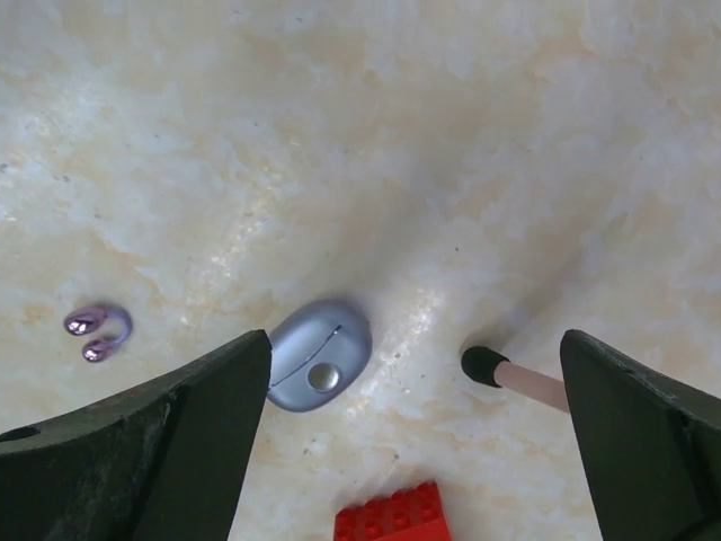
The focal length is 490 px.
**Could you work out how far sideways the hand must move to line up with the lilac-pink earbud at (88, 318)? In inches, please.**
About 6.6in to the left, I think.

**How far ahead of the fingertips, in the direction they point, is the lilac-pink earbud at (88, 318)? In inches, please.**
It's 2.4in.

